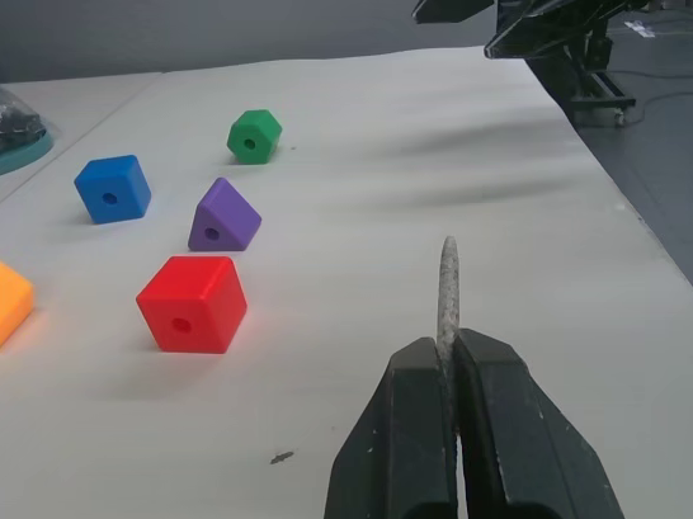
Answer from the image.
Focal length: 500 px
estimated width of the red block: 42 millimeters
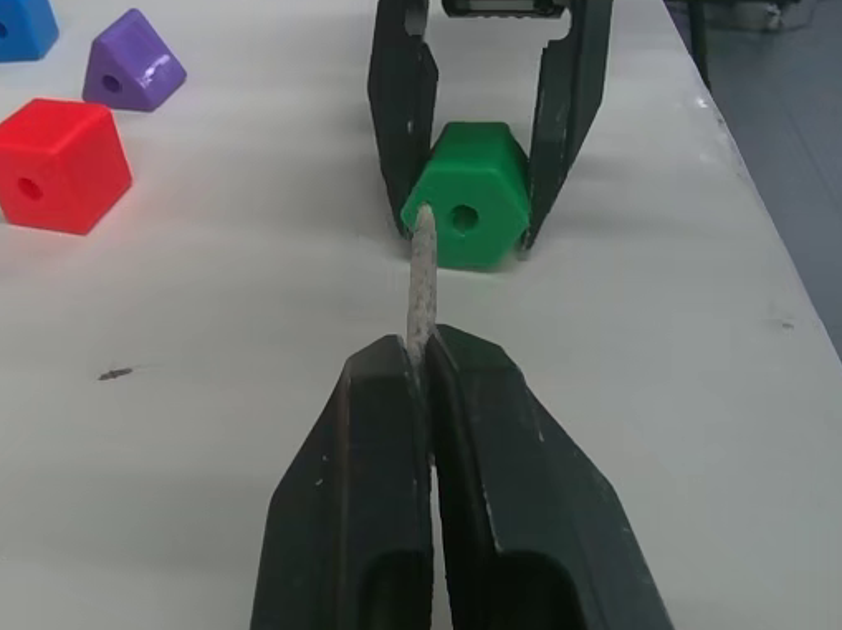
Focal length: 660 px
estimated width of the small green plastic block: 31 millimeters
